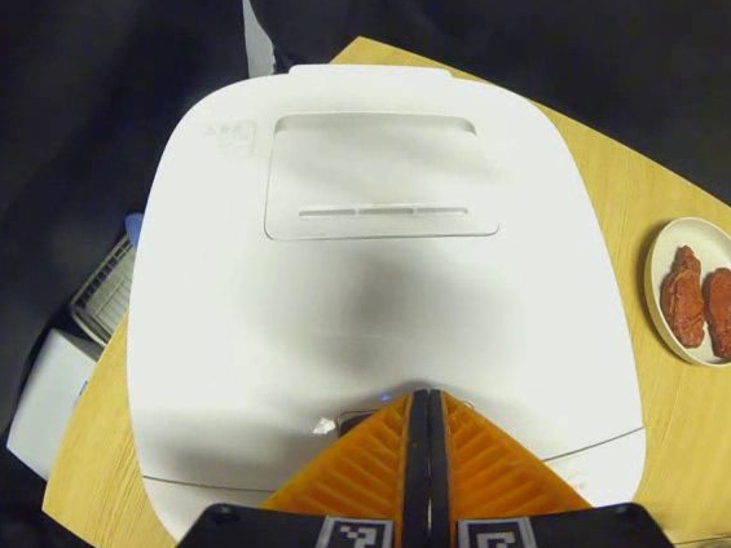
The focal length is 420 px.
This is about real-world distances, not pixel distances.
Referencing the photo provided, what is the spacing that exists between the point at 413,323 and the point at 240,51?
2.948ft

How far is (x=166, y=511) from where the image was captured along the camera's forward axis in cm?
13.4

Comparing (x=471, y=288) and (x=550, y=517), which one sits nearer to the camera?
(x=550, y=517)

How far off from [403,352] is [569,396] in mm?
80

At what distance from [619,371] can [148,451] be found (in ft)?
0.717

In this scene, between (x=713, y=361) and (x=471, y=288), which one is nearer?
(x=471, y=288)

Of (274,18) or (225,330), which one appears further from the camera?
(274,18)

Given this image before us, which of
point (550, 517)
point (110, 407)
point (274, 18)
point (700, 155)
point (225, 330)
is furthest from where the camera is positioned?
point (274, 18)

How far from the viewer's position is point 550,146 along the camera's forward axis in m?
0.218

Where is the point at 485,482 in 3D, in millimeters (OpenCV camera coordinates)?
(30, 66, 97)

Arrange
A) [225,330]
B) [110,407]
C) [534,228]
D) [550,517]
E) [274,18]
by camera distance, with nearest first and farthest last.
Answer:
[550,517]
[225,330]
[534,228]
[110,407]
[274,18]

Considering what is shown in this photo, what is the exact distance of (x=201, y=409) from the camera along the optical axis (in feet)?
0.510

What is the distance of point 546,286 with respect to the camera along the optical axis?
0.185m

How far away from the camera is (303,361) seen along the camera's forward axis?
0.168 metres

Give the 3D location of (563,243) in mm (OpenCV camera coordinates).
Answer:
(101, -17, 194)

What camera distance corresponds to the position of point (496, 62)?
0.531 meters

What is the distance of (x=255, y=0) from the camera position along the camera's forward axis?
63.8 centimetres

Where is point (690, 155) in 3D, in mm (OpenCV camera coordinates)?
(482, -195, 454)

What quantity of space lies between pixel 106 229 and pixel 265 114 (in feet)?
2.302

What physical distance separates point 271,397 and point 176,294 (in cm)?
6.6

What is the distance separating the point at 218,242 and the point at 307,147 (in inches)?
2.90

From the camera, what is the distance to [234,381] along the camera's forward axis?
6.37 inches

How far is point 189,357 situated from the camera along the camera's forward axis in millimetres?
164
